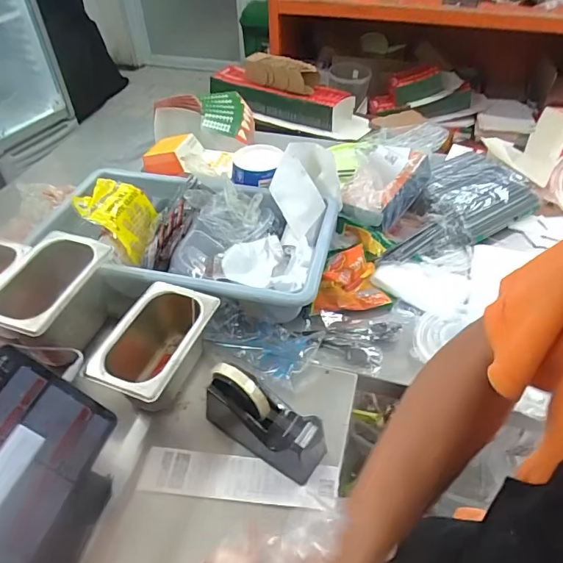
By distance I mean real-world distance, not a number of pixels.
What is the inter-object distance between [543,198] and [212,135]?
2.288 ft

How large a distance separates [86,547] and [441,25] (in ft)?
7.418

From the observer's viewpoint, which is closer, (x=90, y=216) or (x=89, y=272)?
(x=89, y=272)

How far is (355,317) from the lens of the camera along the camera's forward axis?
0.727 metres

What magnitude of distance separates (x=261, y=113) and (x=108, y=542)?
168.2 cm

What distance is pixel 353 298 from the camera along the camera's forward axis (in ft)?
2.407

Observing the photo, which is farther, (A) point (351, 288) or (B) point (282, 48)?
(B) point (282, 48)

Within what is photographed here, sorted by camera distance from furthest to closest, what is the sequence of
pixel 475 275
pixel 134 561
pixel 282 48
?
pixel 282 48
pixel 475 275
pixel 134 561

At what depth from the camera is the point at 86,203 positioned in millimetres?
754

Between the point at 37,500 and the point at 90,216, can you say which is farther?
the point at 90,216

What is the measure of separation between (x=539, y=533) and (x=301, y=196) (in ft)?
2.105

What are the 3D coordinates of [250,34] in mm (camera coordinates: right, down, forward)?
(-170, -1380, 2512)

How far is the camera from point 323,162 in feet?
2.741

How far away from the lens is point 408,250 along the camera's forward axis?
31.20 inches

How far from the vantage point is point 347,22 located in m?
2.167

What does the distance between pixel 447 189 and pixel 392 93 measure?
1.524m

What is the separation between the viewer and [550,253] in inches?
12.87

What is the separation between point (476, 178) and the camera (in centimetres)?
89.0

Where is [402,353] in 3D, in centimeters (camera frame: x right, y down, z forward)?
(18.3, 10.8, 68.1)

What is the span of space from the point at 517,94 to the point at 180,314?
244.1 cm

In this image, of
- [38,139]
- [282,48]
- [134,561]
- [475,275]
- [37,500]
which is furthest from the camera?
[282,48]

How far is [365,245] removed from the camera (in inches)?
30.94

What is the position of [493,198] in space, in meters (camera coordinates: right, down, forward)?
(0.409, -0.161, 0.868)
